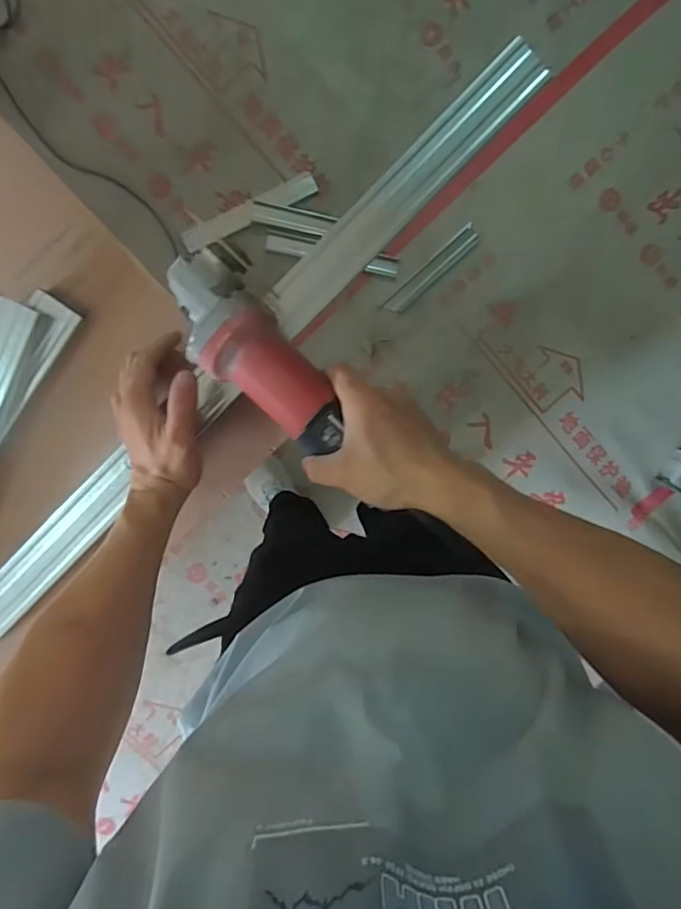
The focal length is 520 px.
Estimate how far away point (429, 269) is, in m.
1.265
